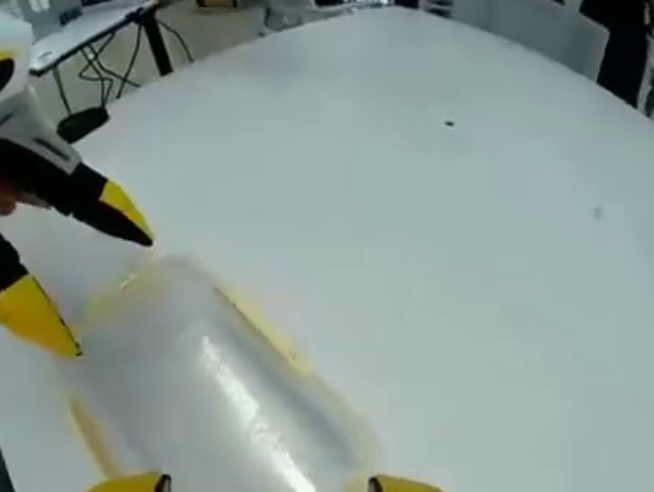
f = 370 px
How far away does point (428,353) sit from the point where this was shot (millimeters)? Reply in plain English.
From the viewpoint of this photo, point (428,353) is 246 millimeters away.
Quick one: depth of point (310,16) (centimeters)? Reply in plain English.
The distance from the camera to point (310,16) is 132.5 centimeters.
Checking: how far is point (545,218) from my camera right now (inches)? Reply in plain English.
Point (545,218) sits 13.2 inches from the camera.
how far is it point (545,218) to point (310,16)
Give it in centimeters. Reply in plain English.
The actual distance between point (545,218) and point (310,16) is close to 136.8 centimeters.
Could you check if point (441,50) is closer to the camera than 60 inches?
yes
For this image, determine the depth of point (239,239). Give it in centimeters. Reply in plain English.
Along the camera's viewing axis, point (239,239) is 31.9 centimeters out.
